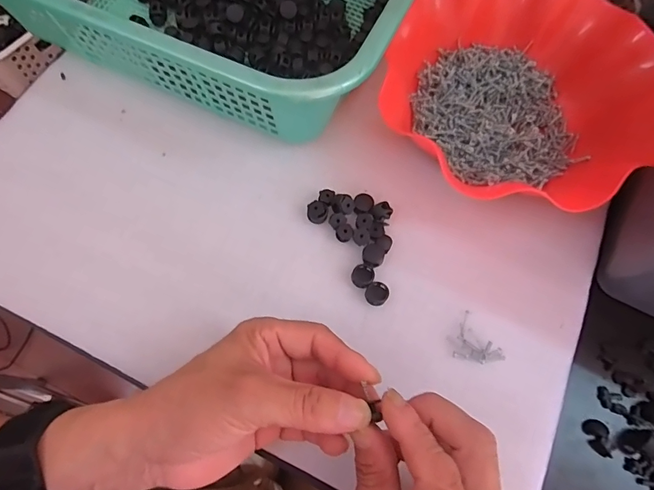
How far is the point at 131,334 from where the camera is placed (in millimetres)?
307

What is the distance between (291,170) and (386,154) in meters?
0.085

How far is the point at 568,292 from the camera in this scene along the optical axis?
334 millimetres

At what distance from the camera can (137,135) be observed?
14.48 inches

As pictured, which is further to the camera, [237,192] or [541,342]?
[237,192]

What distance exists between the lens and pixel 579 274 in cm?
34.1

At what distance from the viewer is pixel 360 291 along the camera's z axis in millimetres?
323

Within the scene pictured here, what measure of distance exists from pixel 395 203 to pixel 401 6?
0.147 metres

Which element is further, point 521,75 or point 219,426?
point 521,75

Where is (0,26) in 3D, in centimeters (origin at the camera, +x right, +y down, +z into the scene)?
(-55.8, -37.3, 68.1)

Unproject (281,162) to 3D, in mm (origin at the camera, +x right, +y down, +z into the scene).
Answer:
(-40, -71, 358)

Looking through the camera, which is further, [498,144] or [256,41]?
[256,41]

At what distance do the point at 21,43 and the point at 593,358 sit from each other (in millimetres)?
744

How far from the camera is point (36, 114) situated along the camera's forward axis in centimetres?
36.4

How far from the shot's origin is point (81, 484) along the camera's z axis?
0.711 feet

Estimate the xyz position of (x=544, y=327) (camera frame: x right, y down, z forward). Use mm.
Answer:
(163, 62, 322)

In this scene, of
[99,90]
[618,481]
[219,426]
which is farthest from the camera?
[99,90]

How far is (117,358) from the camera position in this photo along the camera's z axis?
299 millimetres

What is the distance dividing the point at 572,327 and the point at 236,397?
0.257 metres

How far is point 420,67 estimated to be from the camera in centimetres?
38.6

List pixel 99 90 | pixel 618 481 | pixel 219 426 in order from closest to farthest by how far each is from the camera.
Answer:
pixel 219 426, pixel 618 481, pixel 99 90

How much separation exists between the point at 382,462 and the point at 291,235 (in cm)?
18.1

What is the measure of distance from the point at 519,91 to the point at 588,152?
0.081 m
